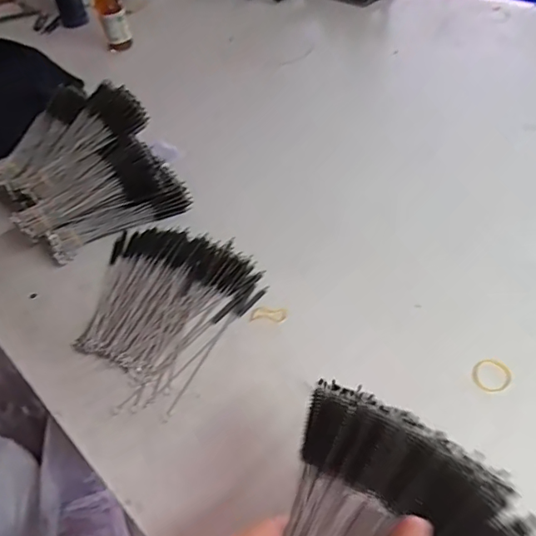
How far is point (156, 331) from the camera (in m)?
0.589
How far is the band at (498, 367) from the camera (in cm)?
49.5
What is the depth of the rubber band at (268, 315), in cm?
57.9
